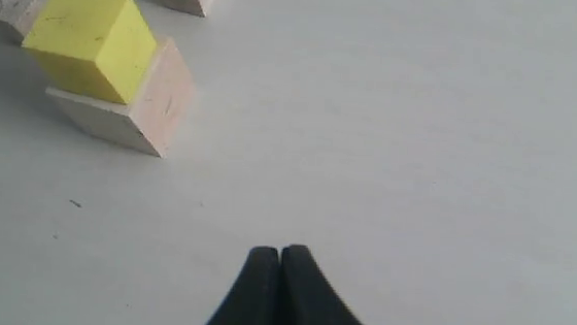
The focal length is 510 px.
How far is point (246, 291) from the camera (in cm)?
9.4
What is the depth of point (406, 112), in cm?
45.1
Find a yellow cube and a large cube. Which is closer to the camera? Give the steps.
Yellow cube: pixel (95, 38), depth ~ 35.3 cm
Large cube: pixel (146, 110), depth ~ 41.6 cm
Depths: 35.3 < 41.6
Answer: yellow cube
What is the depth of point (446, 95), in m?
0.454
